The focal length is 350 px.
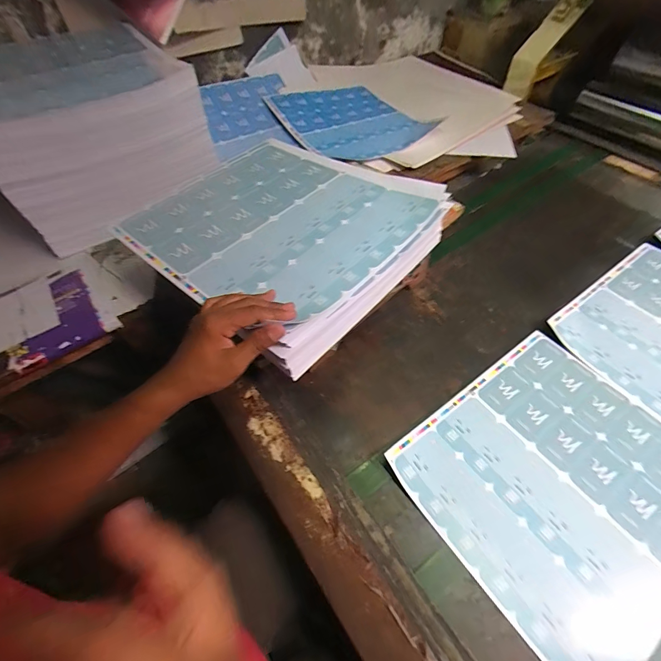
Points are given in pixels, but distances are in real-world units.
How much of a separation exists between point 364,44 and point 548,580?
4.676 ft

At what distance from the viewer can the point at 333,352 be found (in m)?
0.641

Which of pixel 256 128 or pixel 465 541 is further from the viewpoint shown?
pixel 256 128

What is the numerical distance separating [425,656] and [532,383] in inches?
16.40

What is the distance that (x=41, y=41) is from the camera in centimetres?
82.5

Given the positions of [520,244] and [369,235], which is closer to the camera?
[369,235]

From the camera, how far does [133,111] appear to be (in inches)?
24.21

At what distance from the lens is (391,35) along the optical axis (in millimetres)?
1163

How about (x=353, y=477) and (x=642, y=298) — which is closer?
(x=353, y=477)

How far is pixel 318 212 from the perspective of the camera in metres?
0.535

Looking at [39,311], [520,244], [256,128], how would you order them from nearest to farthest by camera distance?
[39,311], [520,244], [256,128]

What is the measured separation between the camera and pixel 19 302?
0.639 meters

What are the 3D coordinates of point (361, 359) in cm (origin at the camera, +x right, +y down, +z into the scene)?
(5.6, 5.4, 64.1)

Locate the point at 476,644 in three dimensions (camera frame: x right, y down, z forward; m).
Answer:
(0.170, 0.367, 0.410)

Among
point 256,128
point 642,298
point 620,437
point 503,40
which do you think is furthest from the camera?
point 503,40

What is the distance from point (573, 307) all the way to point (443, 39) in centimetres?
119.6

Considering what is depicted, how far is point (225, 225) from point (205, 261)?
87 millimetres

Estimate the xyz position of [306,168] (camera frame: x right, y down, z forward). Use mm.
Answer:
(-42, -289, 625)

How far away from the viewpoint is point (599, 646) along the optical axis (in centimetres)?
40.2

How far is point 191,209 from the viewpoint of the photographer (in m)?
0.571

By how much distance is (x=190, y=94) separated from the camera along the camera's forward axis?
24.68 inches

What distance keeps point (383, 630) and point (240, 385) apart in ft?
1.256

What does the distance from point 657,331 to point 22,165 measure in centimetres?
115.5
